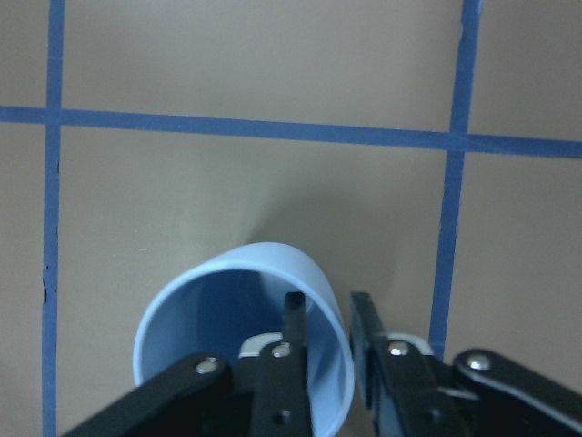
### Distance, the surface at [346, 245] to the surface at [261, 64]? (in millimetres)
115 mm

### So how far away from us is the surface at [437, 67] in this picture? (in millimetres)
235 mm

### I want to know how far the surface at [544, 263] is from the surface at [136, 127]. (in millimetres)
248 mm

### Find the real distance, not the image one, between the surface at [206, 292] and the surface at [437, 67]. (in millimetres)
175 mm

